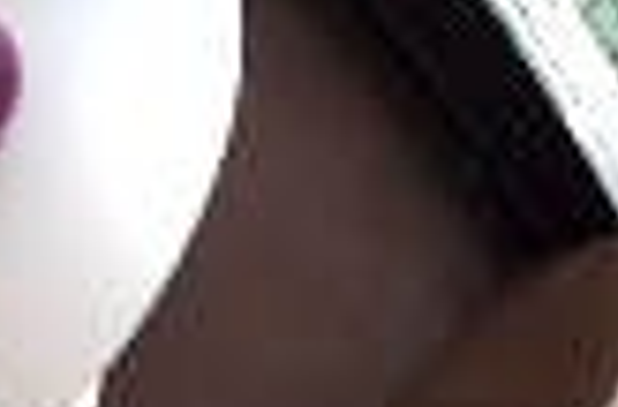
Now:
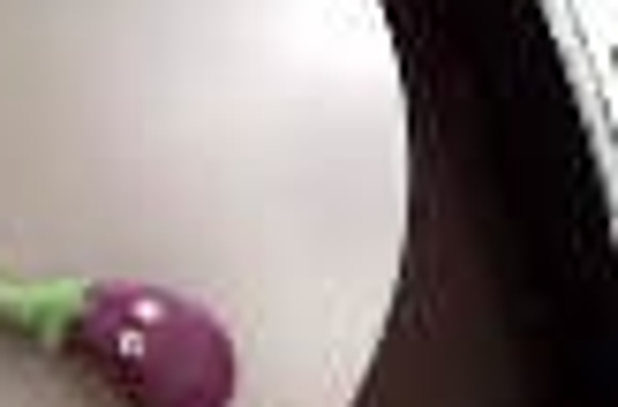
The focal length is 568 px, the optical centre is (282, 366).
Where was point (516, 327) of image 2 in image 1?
[451, 189]
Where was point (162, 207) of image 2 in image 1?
out of view
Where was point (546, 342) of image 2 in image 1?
[489, 200]
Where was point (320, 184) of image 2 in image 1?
out of view
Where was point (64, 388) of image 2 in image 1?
out of view
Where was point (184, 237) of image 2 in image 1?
out of view
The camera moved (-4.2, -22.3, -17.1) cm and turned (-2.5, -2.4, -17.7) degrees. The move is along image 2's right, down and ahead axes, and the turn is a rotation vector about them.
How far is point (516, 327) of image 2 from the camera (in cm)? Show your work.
In image 1: (451, 189)
Lens distortion: too large to triangulate
Estimated depth ≈ 141.0 cm
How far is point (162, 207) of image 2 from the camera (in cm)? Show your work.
In image 1: out of view, so can't triangulate
Estimated depth ≈ 45.3 cm
